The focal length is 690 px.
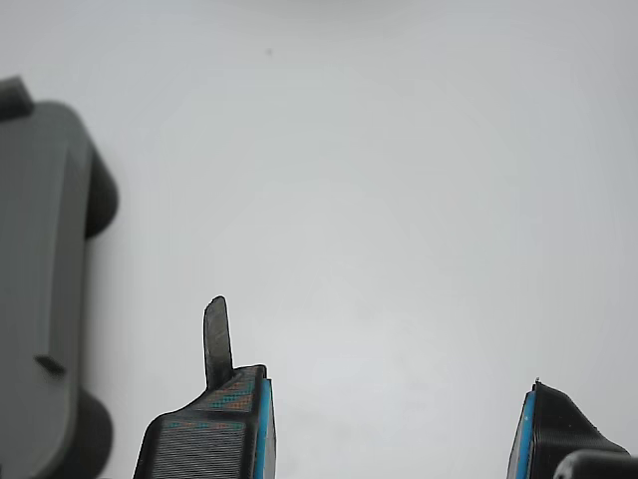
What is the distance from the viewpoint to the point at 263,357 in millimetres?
289

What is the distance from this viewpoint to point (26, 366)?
0.758 ft

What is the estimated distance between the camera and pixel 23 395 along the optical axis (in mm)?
227
